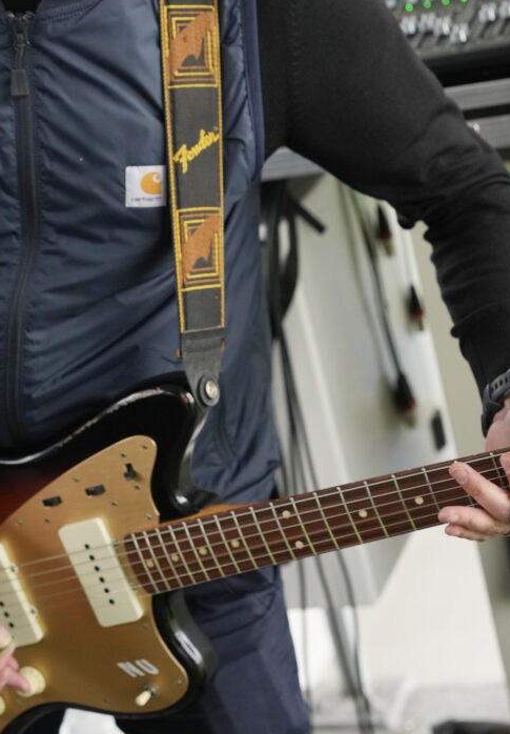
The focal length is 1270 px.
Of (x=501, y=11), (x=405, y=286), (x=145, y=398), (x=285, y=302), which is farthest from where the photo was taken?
(x=405, y=286)

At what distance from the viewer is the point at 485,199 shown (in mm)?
1281

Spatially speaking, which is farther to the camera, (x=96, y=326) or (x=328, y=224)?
(x=328, y=224)

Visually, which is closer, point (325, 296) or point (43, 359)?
point (43, 359)

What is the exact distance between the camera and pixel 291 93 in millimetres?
1275

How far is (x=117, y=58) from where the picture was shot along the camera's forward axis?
1.23 m

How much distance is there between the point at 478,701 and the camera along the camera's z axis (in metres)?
2.47

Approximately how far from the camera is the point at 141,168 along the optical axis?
1.27 meters

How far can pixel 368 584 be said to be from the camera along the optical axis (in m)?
2.14

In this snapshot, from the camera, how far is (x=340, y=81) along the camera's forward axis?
1.25 m

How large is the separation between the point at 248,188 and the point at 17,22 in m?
0.30

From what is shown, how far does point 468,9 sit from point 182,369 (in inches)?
26.7

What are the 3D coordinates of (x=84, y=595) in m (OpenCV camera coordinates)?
(-0.18, 0.24, 1.37)

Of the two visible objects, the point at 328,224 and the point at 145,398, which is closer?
the point at 145,398

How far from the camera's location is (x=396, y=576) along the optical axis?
3.04 metres

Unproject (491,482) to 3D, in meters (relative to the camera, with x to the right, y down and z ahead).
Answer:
(0.20, 0.10, 1.11)

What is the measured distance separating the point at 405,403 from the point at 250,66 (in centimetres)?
109

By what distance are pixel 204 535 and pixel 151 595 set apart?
10 centimetres

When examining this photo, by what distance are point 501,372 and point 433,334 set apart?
1.73ft

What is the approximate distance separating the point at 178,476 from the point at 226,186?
0.30 m

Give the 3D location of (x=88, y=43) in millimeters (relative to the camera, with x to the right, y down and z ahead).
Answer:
(-161, -314, 1218)

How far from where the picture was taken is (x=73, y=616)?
138cm

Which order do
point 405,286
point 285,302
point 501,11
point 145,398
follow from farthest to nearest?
point 405,286, point 285,302, point 501,11, point 145,398
